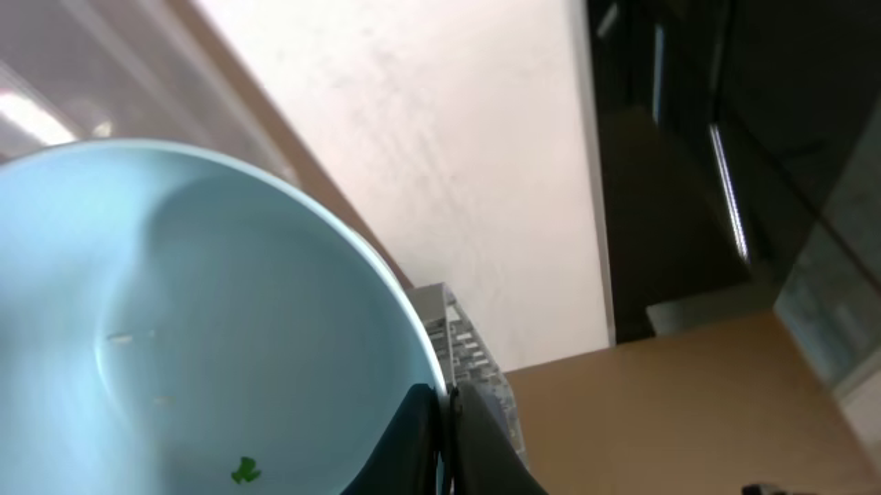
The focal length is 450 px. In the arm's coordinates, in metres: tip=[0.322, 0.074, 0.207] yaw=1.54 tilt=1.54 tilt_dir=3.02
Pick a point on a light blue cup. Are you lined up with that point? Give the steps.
Light blue cup: pixel (215, 341)
Where the gripper would land if lowered straight down: (97, 485)
Offset right in the image ~ -0.013 m, ignoring height (the point only appears right of the landing spot because of the viewpoint)
Offset up in the image ~ 0.030 m
Image right, in the arm's axes = (cos(yaw), sin(yaw)) = (cos(1.54), sin(1.54)) = (0.031, 1.000)
Image up, in the arm's axes = (-sin(yaw), cos(yaw)) = (-1.000, 0.031)
Move = offset right * image right + offset up * image up = -0.013 * (0.031, 1.000) + 0.030 * (-1.000, 0.031) = (-0.030, -0.012) m
Target = tip + move = (0.322, 0.074) + (-0.030, -0.012) = (0.292, 0.062) m
Length of the move = sqrt((-0.030)**2 + (-0.012)**2) = 0.032 m
Lined up (within 0.02 m)? 0.032 >= 0.02, so no
